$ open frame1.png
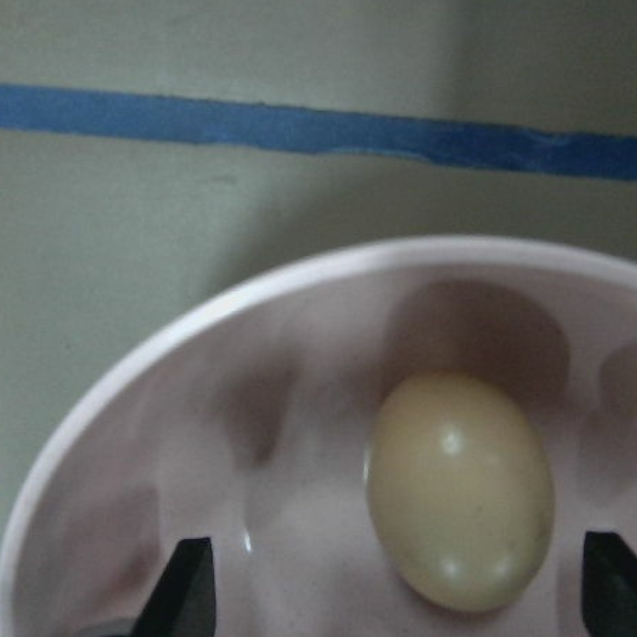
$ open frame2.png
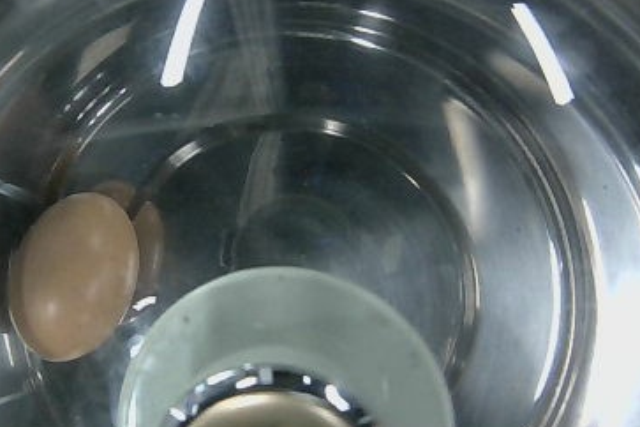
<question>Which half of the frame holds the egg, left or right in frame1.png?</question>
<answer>Right</answer>
